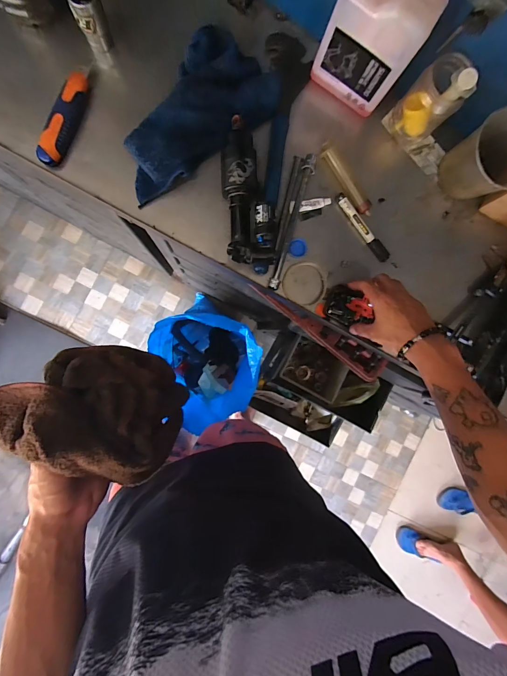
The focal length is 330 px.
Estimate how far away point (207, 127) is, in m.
0.483
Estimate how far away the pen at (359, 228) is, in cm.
56.5
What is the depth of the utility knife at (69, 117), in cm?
49.5
